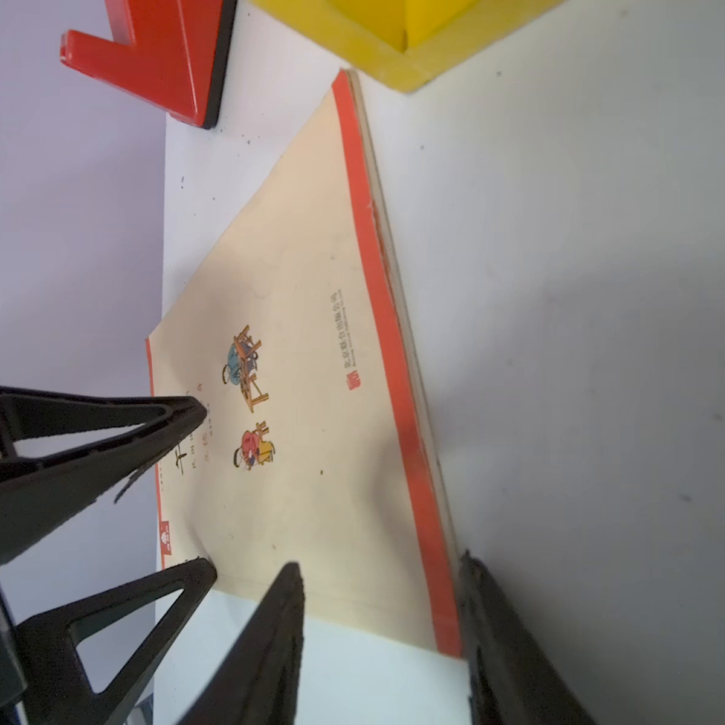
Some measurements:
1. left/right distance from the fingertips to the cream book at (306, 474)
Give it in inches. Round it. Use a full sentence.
The left/right displacement of the cream book at (306, 474) relative to the tool tip is 1 in to the left.
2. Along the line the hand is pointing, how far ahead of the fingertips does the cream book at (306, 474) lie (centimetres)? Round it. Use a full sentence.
The approach depth from the fingertips to the cream book at (306, 474) is about 5 cm.
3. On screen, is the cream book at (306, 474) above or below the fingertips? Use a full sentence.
The cream book at (306, 474) appears above the fingertips in the photo.
